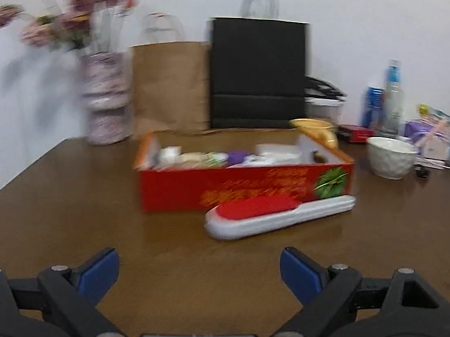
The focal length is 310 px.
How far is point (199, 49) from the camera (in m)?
0.74
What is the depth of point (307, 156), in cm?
59.5
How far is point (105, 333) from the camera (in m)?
0.06
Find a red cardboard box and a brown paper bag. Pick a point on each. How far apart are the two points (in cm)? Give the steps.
Red cardboard box: at (171, 189), depth ≈ 41.8 cm
Brown paper bag: at (169, 73), depth ≈ 76.4 cm
Offset in the image plane ≈ 29.2 cm
Depth offset = 76.4 − 41.8 = 34.6 cm
Distance = √(offset in the image plane² + depth offset²) = √(29.2² + 34.6²) = 45.3 cm
